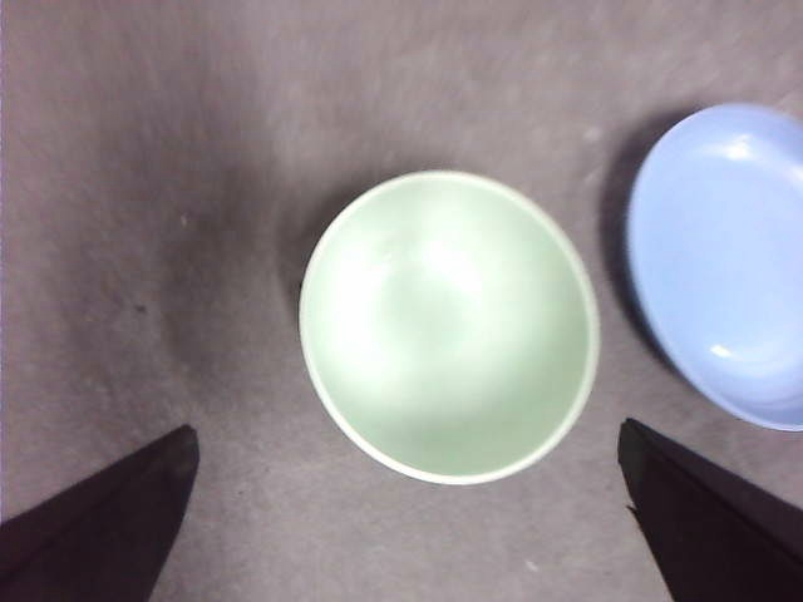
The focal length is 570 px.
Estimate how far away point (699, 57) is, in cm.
38.8
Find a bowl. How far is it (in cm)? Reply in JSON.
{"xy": [449, 327], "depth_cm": 30.1}
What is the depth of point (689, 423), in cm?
33.2
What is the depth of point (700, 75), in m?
0.385
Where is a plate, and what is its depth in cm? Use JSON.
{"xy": [733, 264], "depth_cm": 35.4}
